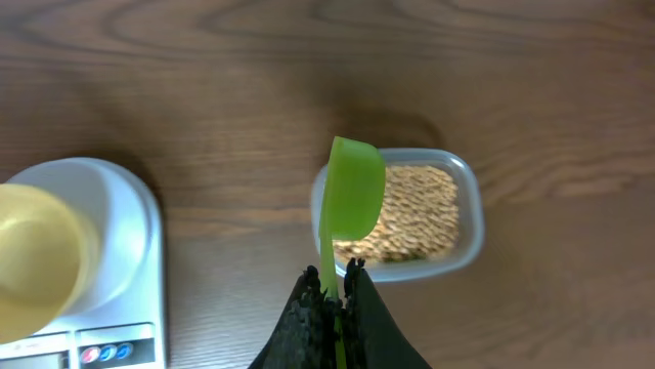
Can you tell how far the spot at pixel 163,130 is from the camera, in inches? It's about 14.2in away.
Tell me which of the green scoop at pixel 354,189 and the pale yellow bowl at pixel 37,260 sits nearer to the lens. The green scoop.
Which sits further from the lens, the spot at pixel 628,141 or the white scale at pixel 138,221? It's the spot at pixel 628,141.
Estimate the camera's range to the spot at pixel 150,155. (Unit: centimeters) It's 35.5cm away.
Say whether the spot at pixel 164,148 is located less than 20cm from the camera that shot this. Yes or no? No
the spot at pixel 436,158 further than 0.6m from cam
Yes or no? No
